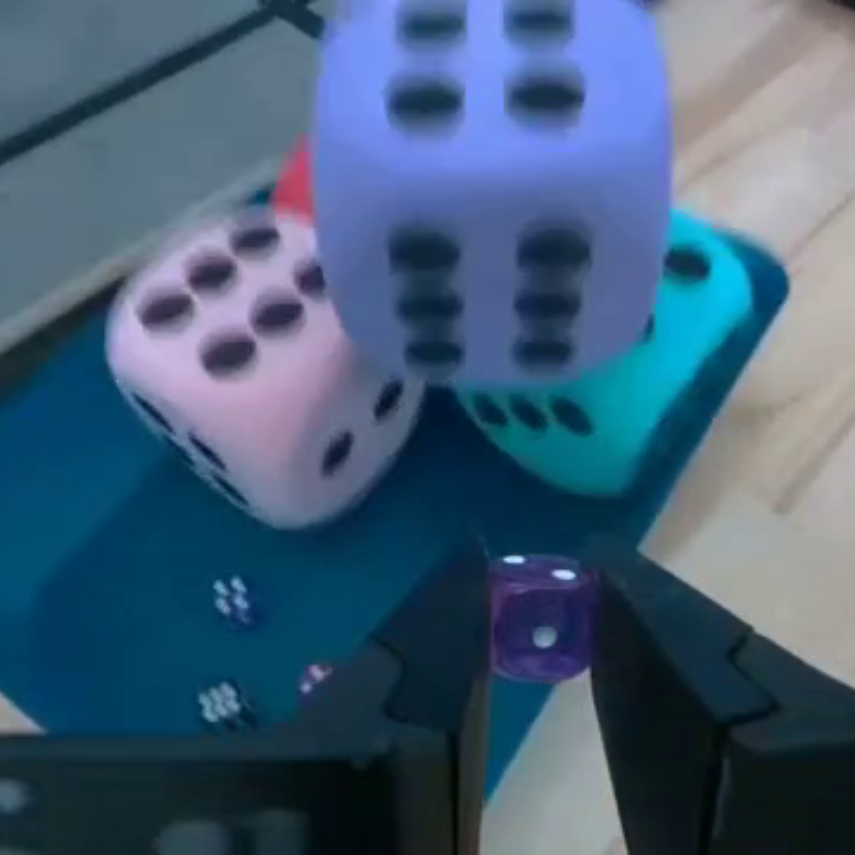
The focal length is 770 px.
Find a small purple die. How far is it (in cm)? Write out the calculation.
Pixel: (542, 583)
Edges: (542, 556), (542, 680)
Apparent size = 680 − 556 = 124 px
Actual size ≈ 1.6 cm
Distance = focal length × actual size ÷ apparent size = 770 × 1.6 ÷ 124 = 9.9 cm
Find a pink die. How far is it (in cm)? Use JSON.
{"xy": [245, 381], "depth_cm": 22.2}
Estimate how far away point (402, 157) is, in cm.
15.7
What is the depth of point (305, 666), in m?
0.259
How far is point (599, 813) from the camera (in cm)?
23.9
